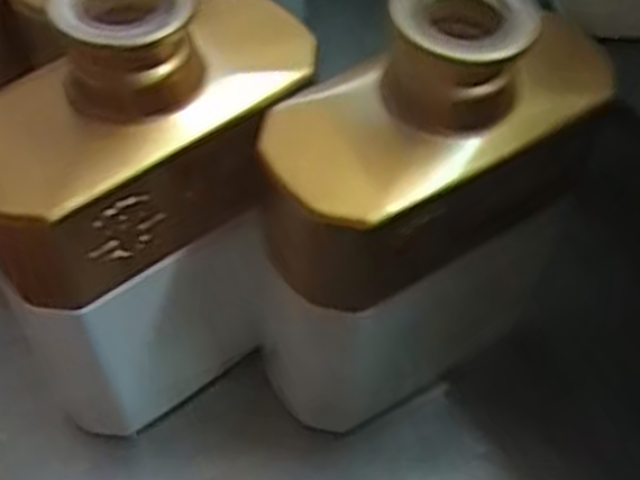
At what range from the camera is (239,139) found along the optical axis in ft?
0.820

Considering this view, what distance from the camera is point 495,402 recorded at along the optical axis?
32.3 cm

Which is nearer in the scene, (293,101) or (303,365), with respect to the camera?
(293,101)

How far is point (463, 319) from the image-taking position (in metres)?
0.298

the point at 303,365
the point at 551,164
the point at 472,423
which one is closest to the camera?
the point at 551,164

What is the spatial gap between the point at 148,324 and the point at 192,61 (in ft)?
0.314

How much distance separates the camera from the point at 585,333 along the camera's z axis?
31.5 cm

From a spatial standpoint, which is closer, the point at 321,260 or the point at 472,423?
the point at 321,260

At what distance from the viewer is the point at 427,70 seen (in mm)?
223

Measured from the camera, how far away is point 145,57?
21.8 cm

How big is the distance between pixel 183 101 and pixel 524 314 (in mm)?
149

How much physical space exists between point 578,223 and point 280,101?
0.380 feet

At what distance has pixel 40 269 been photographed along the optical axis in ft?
0.788

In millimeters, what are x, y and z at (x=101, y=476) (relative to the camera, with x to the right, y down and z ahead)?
(-82, 88, 318)

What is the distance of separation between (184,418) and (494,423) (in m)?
0.121

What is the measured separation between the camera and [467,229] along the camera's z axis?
258 mm

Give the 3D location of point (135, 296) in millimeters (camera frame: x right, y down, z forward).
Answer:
(-58, 18, 269)

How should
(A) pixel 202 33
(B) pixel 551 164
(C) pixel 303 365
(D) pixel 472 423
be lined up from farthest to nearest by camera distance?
(D) pixel 472 423, (C) pixel 303 365, (B) pixel 551 164, (A) pixel 202 33

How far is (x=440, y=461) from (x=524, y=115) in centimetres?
15.1

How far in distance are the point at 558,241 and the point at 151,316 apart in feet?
0.464

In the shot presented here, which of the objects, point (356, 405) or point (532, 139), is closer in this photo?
point (532, 139)

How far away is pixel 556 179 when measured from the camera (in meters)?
0.269

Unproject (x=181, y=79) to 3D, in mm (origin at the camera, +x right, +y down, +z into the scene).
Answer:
(-37, -43, 232)
